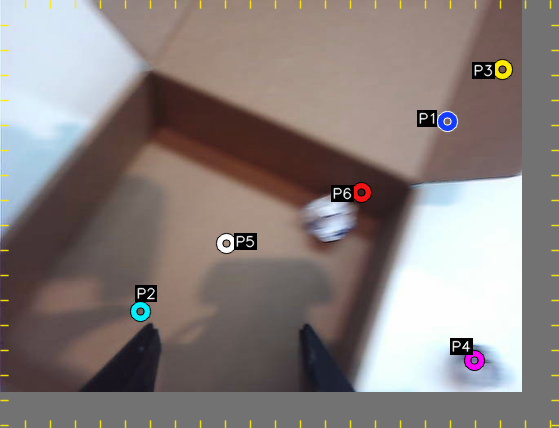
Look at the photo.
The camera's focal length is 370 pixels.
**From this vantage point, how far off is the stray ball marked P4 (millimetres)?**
241 mm from the camera.

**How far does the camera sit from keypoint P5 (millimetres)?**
The camera is 268 mm from keypoint P5.

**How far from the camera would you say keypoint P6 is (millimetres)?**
264 mm from the camera.

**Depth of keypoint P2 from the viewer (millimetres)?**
Approximately 245 mm.

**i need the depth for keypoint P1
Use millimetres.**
Close to 240 mm.

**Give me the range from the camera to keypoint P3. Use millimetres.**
Roughly 234 mm from the viewpoint.

